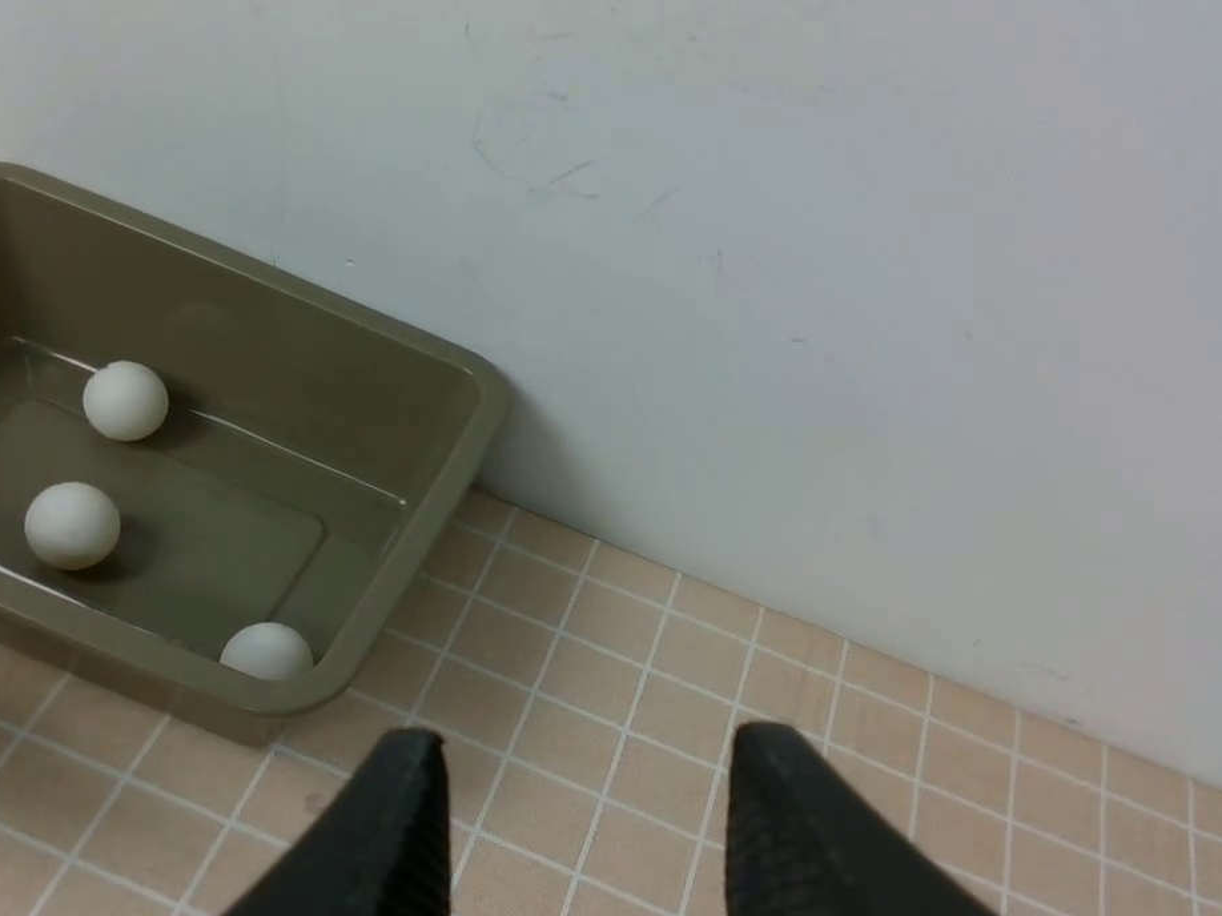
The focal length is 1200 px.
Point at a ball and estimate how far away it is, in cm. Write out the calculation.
Pixel: (73, 523)
Opposite edges: (47, 489), (96, 562)
Size in pixels = √((96 − 47)² + (562 − 489)²) = 88 px
Physical size ≈ 3.9 cm
Distance from the camera = focal length × physical size ÷ size in pixels = 1200 × 3.9 ÷ 88 = 53.2 cm
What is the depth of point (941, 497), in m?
0.579
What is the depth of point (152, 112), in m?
0.570
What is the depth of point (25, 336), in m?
0.653
